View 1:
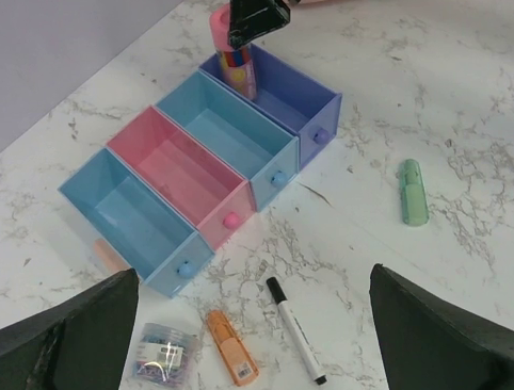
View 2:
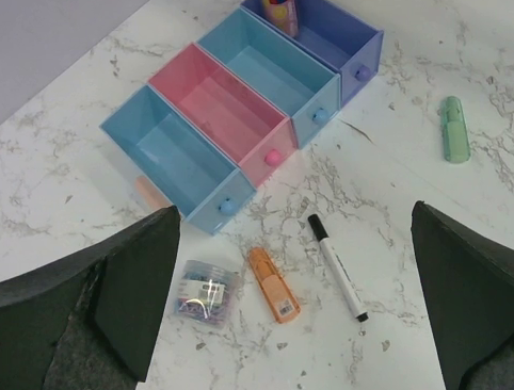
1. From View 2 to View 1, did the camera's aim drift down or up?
up
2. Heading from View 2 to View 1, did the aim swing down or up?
up
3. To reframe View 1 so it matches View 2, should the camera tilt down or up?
down
